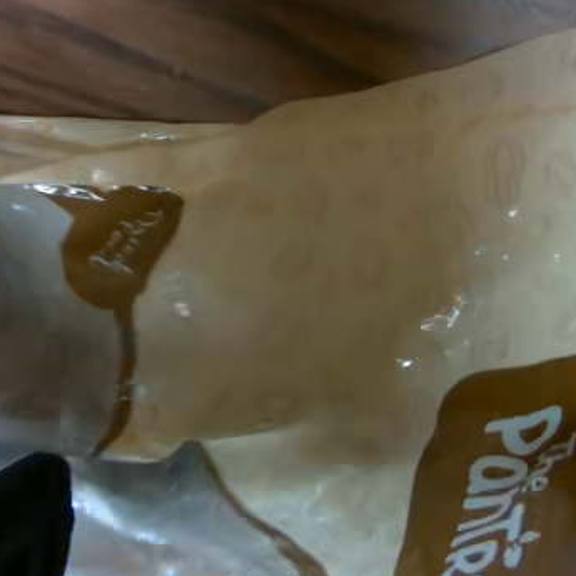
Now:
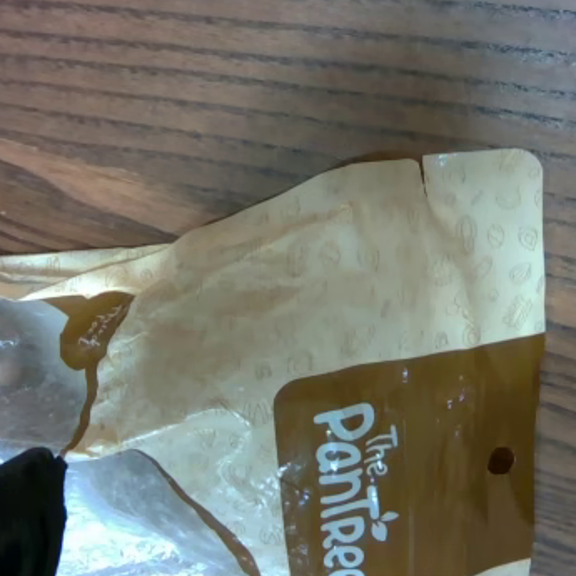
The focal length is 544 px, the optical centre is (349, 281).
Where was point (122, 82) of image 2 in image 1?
out of view
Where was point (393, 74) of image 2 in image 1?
out of view
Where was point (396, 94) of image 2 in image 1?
out of view
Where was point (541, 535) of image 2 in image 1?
out of view
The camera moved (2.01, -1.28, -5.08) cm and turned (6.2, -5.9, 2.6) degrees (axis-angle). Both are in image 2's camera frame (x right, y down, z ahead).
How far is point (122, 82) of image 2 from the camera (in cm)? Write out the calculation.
Match in image 1: out of view, so can't triangulate
Depth by eye ≈ 13.8 cm
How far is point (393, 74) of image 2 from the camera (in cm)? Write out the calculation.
Match in image 1: out of view, so can't triangulate
Depth by eye ≈ 12.8 cm
